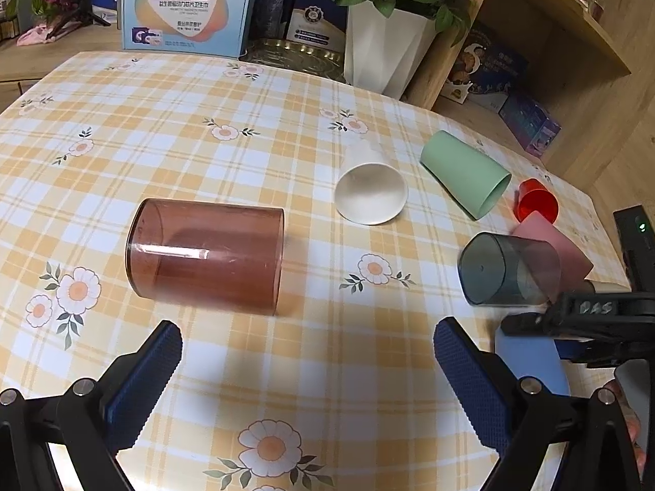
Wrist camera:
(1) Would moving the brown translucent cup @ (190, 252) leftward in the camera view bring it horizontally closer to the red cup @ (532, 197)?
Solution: no
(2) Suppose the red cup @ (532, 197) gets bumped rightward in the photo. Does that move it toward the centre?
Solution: no
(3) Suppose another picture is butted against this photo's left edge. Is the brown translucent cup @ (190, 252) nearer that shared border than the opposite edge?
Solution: yes
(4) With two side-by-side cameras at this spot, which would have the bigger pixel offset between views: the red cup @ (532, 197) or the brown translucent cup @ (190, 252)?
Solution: the brown translucent cup
